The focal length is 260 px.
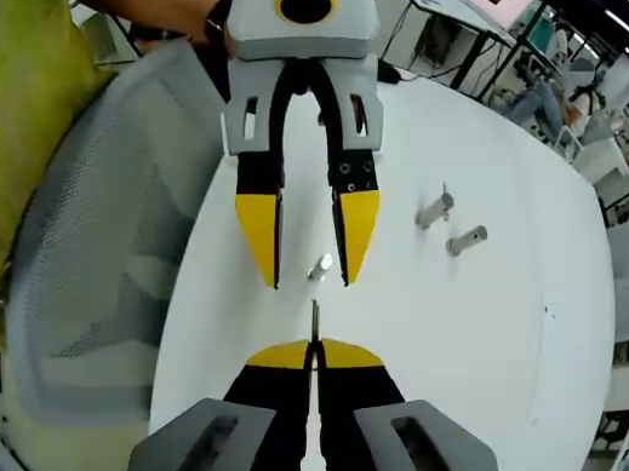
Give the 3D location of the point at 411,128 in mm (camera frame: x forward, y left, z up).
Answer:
(392, -168, 182)

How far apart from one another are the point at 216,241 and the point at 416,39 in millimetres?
1941

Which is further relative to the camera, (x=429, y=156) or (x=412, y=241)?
(x=429, y=156)

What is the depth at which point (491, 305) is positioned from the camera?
0.300 metres

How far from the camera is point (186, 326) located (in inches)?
9.47

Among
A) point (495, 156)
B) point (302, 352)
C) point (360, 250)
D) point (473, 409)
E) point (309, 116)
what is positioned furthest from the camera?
point (495, 156)

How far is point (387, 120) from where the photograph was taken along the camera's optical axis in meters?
0.390

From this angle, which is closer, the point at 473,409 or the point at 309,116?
the point at 473,409

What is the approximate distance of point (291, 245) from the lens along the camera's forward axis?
0.291 metres

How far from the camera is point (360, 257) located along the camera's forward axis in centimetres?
12.8

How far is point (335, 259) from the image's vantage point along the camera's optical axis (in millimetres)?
293

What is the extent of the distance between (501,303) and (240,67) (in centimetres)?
42.3

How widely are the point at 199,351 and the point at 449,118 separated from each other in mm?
566

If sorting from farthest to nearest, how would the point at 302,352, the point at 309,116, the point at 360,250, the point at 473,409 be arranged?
the point at 309,116 → the point at 473,409 → the point at 360,250 → the point at 302,352

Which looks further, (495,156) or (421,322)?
(495,156)

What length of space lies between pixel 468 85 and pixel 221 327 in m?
2.220

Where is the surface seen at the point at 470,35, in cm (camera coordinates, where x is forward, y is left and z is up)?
(125.6, -125.1, 154.9)

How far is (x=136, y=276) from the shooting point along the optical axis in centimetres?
23.9

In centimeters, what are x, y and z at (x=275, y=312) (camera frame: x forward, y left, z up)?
(26.2, 4.1, -8.3)

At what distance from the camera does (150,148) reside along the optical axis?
0.767 feet

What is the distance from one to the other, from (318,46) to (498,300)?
0.391 metres

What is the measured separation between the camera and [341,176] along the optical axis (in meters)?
0.125

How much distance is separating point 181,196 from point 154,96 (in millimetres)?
136
